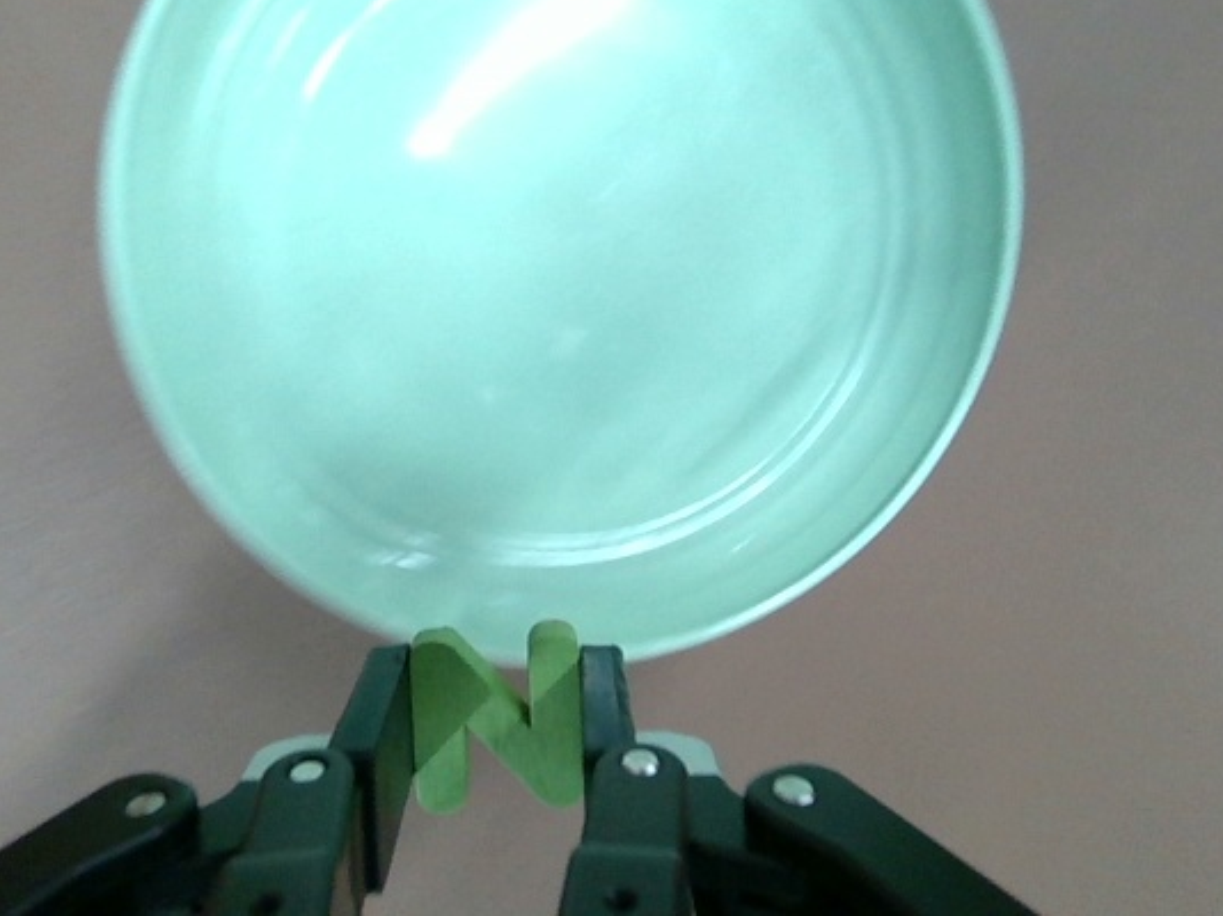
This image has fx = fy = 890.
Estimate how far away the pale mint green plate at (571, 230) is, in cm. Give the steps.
Physical span ≈ 20.2 cm
Opposite edges: (101, 239), (1018, 239)
Span in pixels = 1018 − 101 = 917 px
Distance = focal length × physical span ÷ span in pixels = 890 × 20.2 ÷ 917 = 19.6 cm
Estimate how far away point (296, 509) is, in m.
0.211
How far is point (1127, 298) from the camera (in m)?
0.236
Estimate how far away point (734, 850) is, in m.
0.105
